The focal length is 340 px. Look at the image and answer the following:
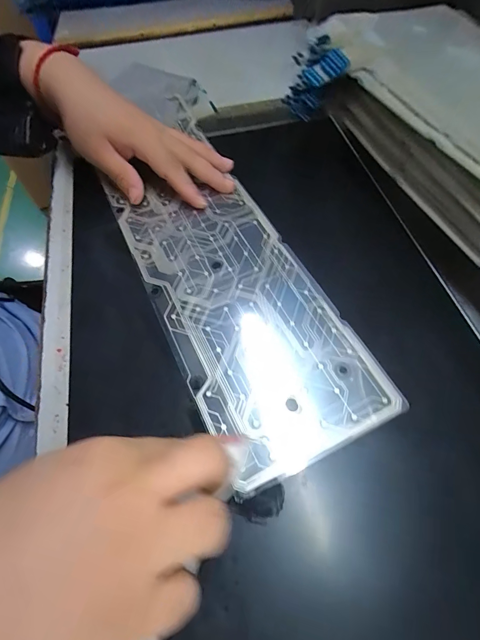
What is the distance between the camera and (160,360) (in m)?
0.229

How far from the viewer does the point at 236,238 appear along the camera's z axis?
0.291 meters

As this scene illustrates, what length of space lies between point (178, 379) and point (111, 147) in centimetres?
21.7

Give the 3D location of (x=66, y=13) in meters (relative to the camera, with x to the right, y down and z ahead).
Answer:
(-0.284, -0.503, 0.551)

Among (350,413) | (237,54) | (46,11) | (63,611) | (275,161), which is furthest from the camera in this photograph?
(46,11)

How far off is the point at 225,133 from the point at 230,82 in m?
0.230

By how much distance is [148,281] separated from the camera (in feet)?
0.881

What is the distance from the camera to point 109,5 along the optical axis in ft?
1.805

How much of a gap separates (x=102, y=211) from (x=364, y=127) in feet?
0.811

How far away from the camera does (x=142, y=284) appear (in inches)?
10.53

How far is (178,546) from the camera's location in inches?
5.37

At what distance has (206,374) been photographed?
0.228 metres

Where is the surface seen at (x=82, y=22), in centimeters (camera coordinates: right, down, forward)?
(-25.6, -48.4, 54.6)

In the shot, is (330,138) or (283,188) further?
(283,188)

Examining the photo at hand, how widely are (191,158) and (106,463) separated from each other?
272mm

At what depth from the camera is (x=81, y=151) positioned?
1.004ft

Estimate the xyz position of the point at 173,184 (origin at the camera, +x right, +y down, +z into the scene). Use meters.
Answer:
(-0.060, -0.122, 0.301)

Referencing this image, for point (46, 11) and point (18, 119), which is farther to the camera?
point (46, 11)

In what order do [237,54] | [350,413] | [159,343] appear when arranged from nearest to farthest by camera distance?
[350,413] < [159,343] < [237,54]

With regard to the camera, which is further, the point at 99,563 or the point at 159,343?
the point at 159,343

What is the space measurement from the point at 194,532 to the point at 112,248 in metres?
0.230

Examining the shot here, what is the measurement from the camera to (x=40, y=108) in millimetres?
306

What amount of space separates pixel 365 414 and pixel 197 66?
55.4 cm
